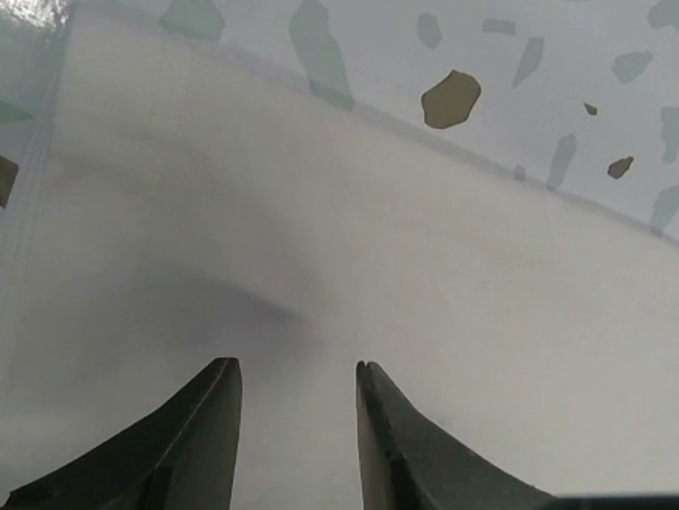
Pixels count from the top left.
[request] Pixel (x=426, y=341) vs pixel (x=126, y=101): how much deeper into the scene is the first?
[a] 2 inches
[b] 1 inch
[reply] a
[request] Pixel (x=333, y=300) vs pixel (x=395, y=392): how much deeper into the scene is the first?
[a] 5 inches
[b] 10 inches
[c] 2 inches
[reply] c
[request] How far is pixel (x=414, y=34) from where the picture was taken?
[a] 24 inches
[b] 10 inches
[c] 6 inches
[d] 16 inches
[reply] c
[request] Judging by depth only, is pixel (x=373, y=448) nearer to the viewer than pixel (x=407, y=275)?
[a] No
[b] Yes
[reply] b
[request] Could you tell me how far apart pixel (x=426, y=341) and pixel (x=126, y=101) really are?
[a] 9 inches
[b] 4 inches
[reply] b
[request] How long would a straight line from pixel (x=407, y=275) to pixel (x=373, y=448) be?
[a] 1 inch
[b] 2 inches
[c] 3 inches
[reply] c
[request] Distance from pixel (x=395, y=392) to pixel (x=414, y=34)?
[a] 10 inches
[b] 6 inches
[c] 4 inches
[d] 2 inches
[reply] c
